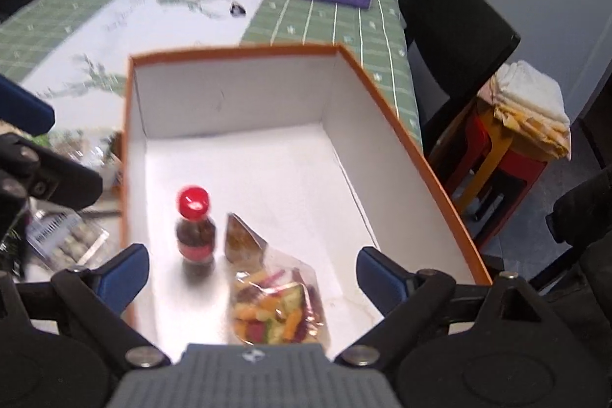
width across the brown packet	3.0 centimetres
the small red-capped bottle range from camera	24.7 centimetres
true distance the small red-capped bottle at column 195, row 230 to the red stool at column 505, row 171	93.8 centimetres
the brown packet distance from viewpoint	25.2 centimetres
